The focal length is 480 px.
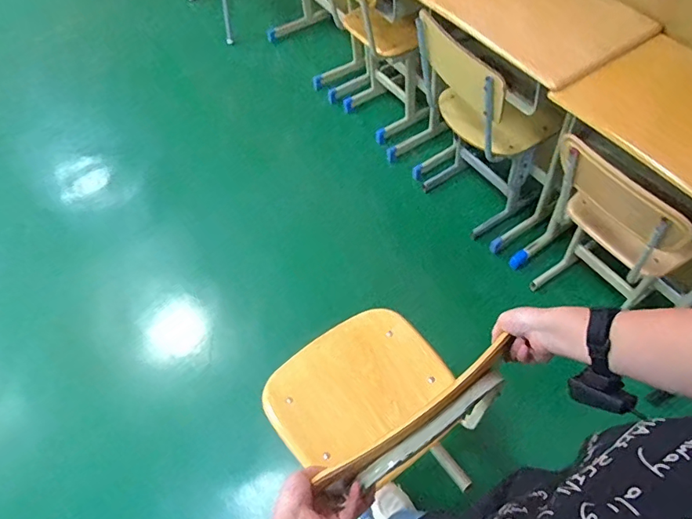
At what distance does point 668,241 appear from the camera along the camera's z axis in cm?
98.3

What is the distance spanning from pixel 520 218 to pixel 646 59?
722mm

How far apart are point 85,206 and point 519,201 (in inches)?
77.82

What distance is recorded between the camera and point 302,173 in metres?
2.381

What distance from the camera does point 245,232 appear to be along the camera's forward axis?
2320 mm

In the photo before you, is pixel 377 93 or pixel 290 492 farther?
pixel 377 93

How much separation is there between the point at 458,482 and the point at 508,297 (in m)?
0.790

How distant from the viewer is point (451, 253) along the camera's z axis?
1.969m

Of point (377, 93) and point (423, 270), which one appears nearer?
point (423, 270)

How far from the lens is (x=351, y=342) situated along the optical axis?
1.100 m

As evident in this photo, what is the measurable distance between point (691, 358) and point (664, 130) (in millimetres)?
859

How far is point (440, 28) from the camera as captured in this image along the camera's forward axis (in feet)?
4.413

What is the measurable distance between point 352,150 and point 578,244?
44.91 inches

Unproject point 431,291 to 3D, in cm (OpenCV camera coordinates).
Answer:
(36.3, 13.5, 201.8)

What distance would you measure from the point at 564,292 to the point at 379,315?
0.882 meters

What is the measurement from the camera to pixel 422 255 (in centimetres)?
203.7

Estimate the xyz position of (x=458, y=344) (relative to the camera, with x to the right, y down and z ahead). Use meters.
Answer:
(0.465, 0.350, 1.943)

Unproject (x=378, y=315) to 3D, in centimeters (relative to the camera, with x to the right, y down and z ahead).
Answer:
(7.8, 13.1, 112.6)

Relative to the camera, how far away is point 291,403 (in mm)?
1040

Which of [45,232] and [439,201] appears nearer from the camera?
[439,201]

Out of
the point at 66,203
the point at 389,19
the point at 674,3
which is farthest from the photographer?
the point at 66,203

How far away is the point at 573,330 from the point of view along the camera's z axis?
1.817 ft

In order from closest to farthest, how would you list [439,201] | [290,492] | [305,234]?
1. [290,492]
2. [439,201]
3. [305,234]
